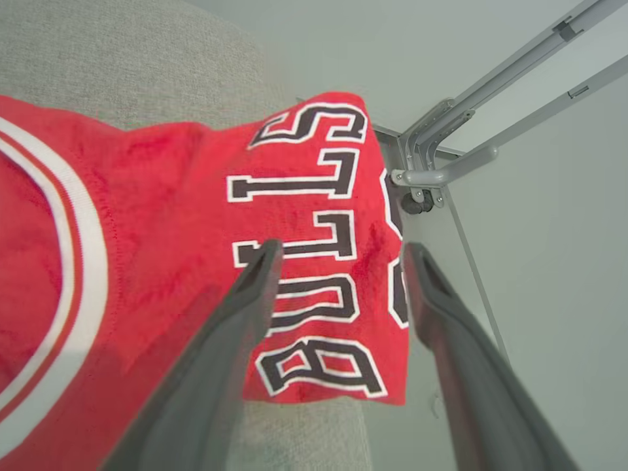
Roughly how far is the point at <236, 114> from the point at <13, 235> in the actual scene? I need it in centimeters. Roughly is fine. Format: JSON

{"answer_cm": 15}

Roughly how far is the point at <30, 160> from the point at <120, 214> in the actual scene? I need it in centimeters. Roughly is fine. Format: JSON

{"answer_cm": 4}

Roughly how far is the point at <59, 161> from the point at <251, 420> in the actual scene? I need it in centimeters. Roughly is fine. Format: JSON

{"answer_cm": 16}

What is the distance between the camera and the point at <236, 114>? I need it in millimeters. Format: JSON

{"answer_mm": 241}

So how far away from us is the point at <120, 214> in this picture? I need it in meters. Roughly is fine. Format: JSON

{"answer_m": 0.15}

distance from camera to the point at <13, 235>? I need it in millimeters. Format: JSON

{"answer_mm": 130}

